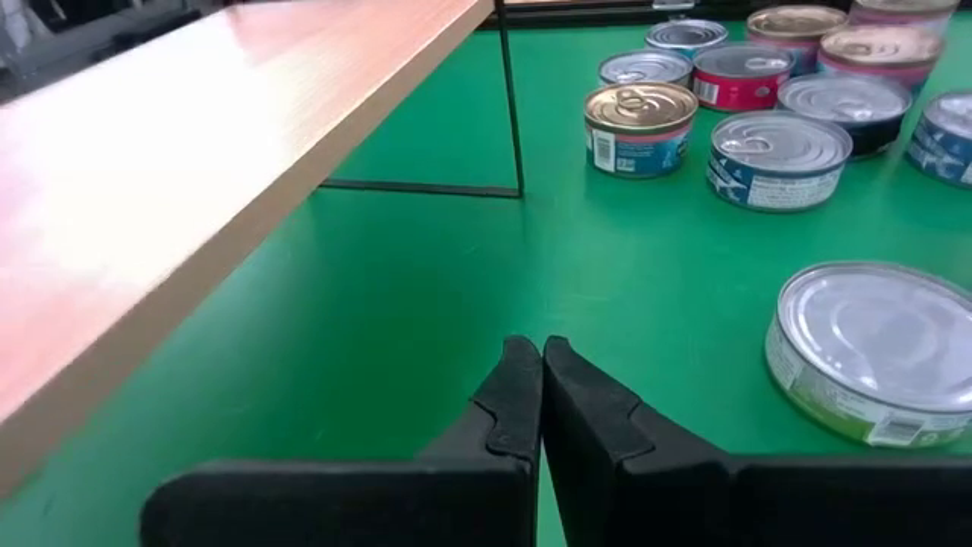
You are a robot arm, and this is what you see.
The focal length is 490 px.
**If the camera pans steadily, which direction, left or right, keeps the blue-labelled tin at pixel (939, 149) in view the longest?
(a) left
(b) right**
(b) right

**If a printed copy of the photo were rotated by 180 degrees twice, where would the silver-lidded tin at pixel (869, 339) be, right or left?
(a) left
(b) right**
(b) right

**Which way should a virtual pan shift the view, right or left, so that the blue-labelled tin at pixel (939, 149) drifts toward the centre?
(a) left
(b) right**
(b) right

